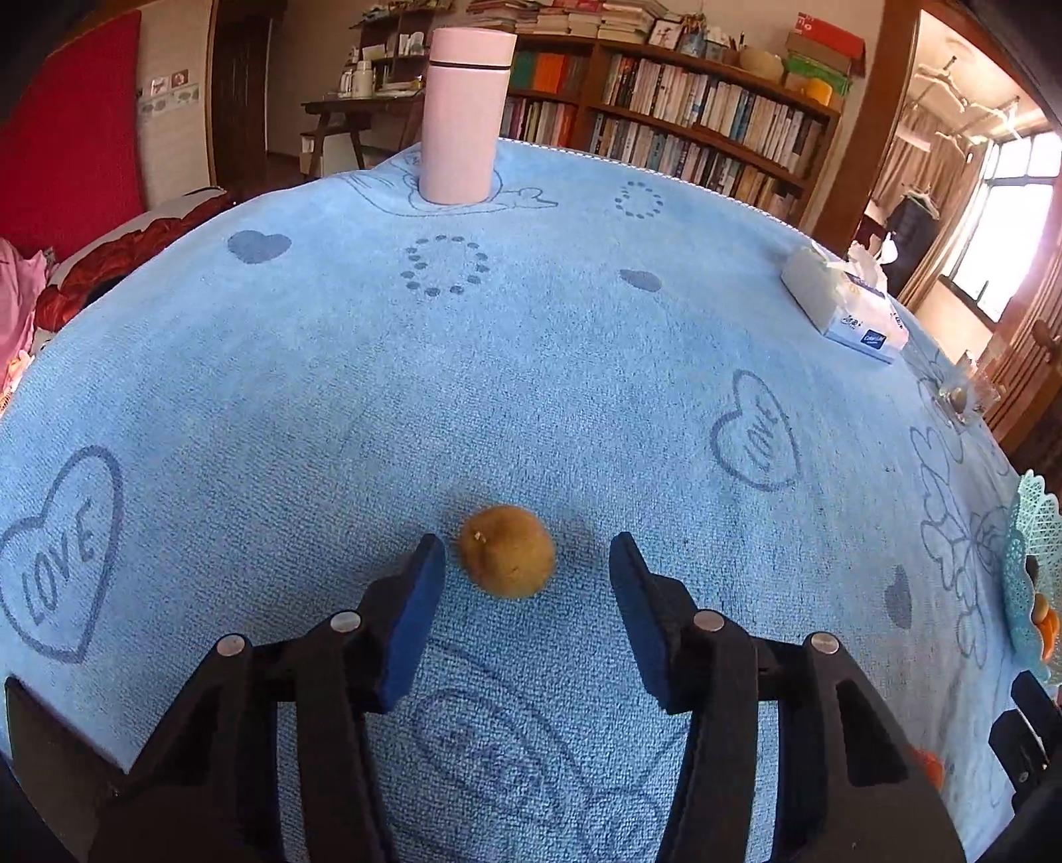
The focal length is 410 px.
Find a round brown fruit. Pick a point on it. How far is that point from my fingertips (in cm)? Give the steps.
Where the fingertips would meet: pixel (525, 544), depth: about 13.1 cm
Round brown fruit: pixel (506, 549), depth: about 10.6 cm
Forward = object depth - fingertip depth = 10.6 - 13.1 = -2.5 cm
Right of the fingertips: about -0.5 cm
Down from the fingertips: about -0.5 cm
Distance = sqrt(forward^2 + right^2 + down^2) = sqrt((-2.5)^2 + (-0.5)^2 + (-0.5)^2) = 2.6 cm
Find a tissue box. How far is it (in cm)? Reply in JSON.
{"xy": [849, 313], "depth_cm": 24.6}
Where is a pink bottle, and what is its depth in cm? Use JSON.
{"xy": [455, 130], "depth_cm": 24.6}
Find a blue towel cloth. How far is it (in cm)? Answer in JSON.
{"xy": [352, 364], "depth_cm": 14.9}
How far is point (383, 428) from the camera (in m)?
0.139
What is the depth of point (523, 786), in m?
0.081
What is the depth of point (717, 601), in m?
0.126
